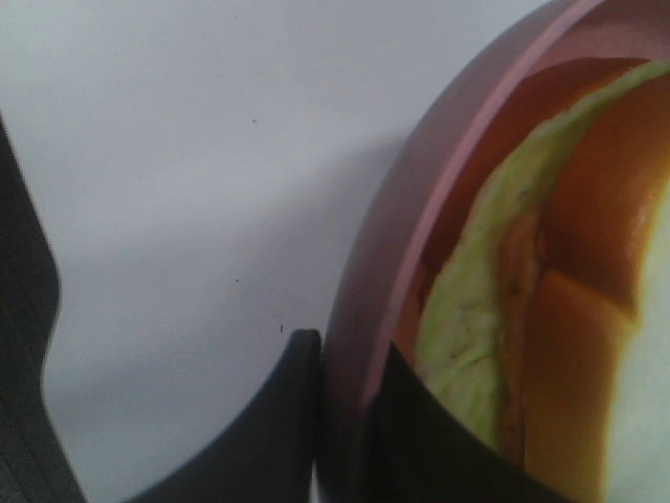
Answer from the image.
the spot at pixel column 223, row 224 camera distance:
10.2 inches.
3D dist the spot at pixel column 215, row 321 to the spot at pixel column 223, row 224:
1.9 inches.
viewer distance to the spot at pixel column 349, row 309:
3.7 inches.
